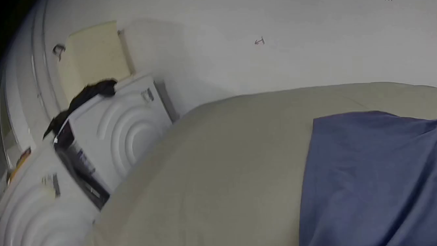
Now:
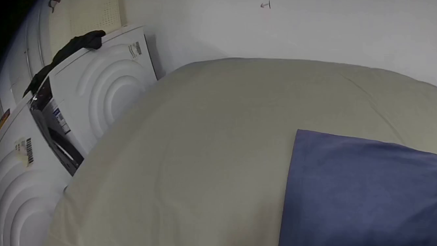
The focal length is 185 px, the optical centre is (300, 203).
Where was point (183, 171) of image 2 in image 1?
[206, 195]
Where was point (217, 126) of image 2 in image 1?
[234, 154]
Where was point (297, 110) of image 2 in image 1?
[304, 131]
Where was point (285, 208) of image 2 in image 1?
[302, 213]
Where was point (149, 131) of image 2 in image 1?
[171, 166]
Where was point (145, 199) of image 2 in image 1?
[172, 222]
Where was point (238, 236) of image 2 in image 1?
[260, 243]
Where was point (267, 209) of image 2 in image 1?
[285, 217]
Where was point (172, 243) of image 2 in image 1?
out of view
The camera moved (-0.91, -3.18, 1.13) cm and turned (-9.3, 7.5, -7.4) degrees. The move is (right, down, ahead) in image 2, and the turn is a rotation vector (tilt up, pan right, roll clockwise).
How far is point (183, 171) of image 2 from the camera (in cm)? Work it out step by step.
Match in image 1: (206, 195)
Lens distortion: too large to triangulate
Depth ≈ 24.7 cm
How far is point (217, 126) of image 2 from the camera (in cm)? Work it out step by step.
Match in image 1: (234, 154)
Lens distortion: too large to triangulate
Depth ≈ 31.2 cm
